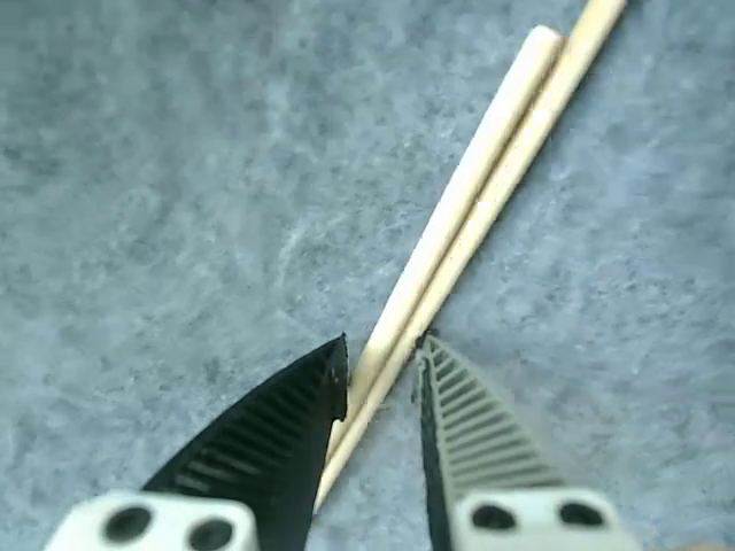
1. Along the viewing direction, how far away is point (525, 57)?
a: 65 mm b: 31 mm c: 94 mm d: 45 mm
c
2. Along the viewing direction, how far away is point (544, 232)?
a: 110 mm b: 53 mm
a
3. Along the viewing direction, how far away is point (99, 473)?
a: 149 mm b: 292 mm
a
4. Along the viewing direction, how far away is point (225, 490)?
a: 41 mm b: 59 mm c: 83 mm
c
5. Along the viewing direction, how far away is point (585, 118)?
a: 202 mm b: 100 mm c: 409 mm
b
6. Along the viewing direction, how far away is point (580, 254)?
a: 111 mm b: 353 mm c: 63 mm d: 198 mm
a
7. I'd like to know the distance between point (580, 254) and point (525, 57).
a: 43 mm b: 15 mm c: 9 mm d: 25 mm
a
